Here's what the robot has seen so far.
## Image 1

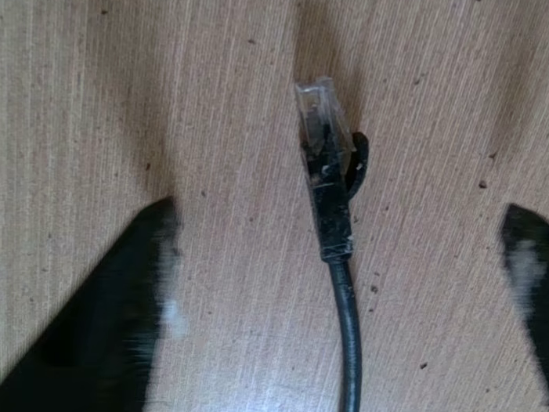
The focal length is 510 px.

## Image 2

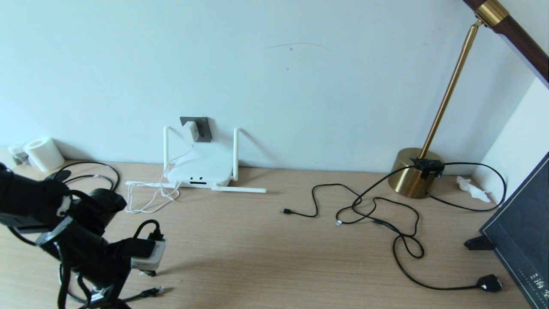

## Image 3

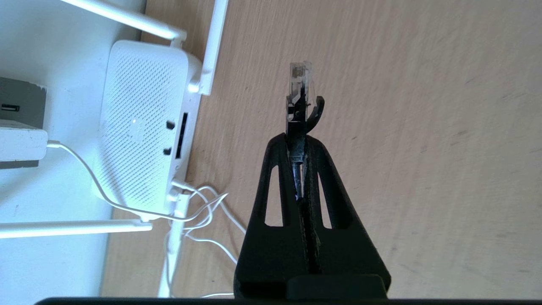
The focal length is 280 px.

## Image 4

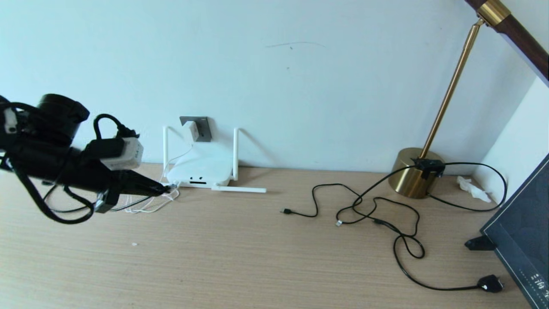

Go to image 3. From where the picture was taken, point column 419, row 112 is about 0.238 m away.
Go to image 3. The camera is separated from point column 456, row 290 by 0.235 m.
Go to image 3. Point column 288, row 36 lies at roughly 0.277 m from the camera.
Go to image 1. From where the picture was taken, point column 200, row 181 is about 0.125 m away.
